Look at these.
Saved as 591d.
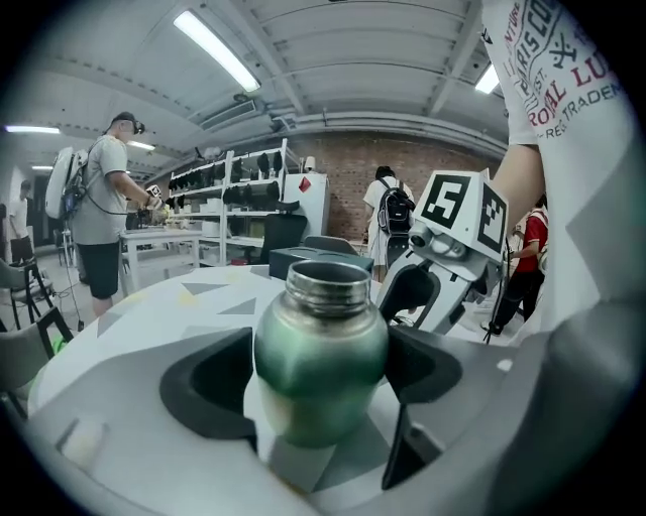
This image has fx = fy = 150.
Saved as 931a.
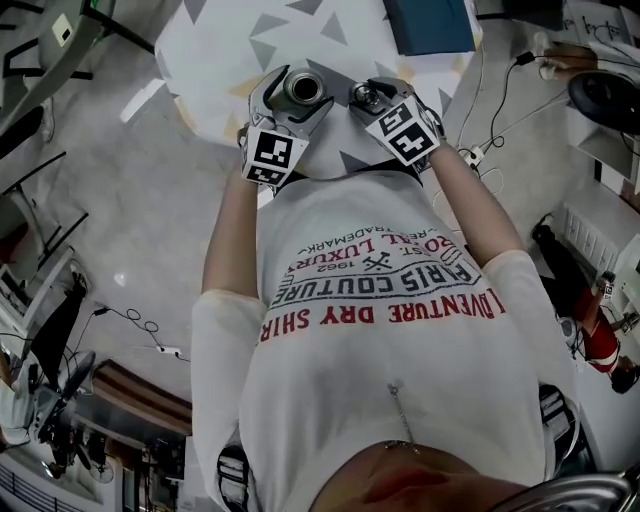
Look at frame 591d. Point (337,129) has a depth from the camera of 209 cm.
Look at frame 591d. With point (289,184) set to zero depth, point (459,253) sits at -172 cm.
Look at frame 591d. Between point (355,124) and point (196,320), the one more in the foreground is point (196,320).
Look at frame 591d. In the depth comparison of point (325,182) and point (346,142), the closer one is point (325,182).
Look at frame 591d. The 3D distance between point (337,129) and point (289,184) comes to 139 cm.
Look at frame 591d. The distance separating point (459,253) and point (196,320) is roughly 33 cm.
